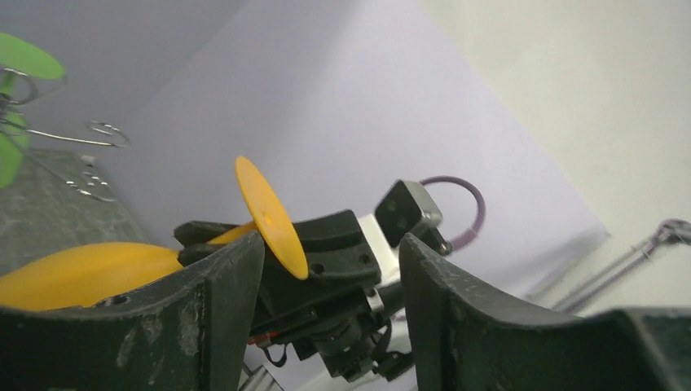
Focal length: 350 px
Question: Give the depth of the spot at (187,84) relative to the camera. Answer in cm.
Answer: 88.6 cm

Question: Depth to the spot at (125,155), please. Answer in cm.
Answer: 92.2 cm

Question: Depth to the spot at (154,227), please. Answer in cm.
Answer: 91.1 cm

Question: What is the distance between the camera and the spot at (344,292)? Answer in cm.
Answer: 22.7 cm

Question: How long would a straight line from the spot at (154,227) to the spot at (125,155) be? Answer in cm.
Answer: 20.6 cm

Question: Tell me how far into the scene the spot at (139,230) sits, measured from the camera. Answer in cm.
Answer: 86.3 cm

